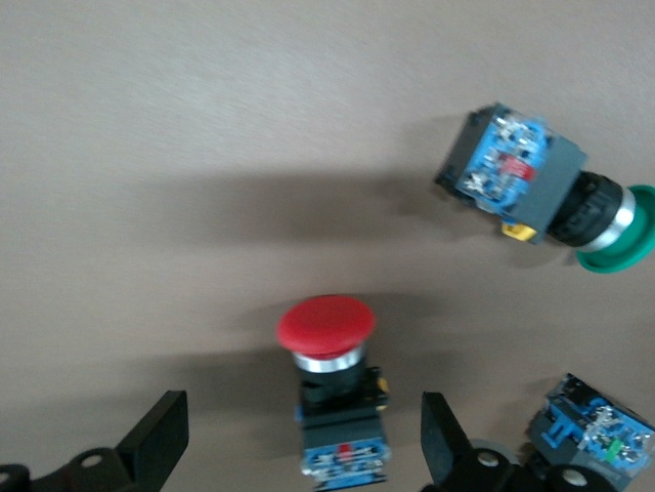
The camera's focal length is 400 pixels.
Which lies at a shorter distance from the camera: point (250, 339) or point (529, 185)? point (529, 185)
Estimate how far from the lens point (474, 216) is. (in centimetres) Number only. 17.2
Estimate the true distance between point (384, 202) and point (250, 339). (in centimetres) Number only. 8.5
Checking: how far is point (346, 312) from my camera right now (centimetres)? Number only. 16.0
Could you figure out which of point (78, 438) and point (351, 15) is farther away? point (78, 438)
